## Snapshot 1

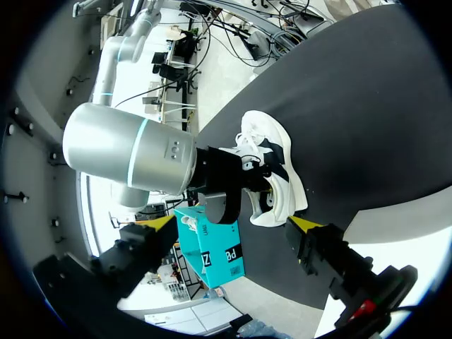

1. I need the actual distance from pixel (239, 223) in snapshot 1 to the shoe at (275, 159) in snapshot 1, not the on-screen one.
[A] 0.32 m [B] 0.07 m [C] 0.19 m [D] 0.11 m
A
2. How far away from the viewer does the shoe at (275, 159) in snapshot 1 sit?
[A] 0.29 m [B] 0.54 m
A
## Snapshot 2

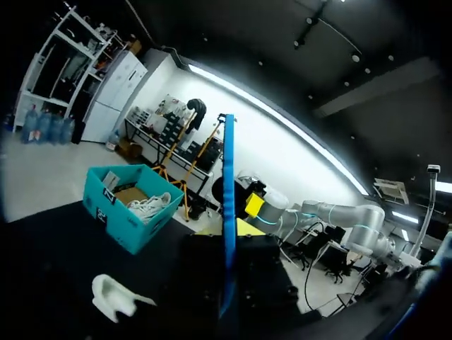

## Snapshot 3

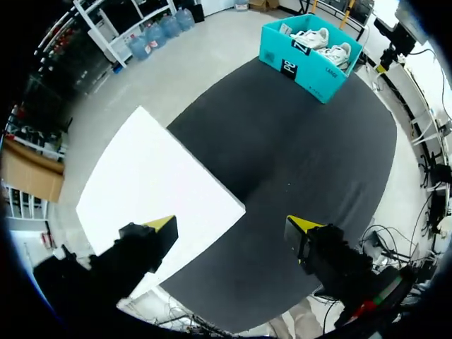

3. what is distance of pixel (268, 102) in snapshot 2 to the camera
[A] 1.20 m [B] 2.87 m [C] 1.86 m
B
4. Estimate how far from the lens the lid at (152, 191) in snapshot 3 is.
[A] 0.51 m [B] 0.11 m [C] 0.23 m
C
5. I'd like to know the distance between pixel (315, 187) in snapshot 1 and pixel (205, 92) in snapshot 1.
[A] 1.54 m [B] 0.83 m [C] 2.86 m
C
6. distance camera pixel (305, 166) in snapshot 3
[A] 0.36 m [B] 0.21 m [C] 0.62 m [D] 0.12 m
A
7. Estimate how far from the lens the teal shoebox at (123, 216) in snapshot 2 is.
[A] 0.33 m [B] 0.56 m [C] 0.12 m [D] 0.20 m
A
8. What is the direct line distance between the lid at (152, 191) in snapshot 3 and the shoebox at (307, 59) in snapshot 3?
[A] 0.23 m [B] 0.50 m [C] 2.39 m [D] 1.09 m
B
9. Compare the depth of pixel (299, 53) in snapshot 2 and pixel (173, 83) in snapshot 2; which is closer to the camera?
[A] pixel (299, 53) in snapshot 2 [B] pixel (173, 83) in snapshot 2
A
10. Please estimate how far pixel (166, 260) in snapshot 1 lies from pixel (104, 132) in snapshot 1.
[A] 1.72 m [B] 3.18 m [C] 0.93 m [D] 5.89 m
B
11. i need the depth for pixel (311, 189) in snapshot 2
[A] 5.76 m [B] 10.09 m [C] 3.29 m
C
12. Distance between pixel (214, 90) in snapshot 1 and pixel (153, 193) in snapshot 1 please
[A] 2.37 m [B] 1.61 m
A
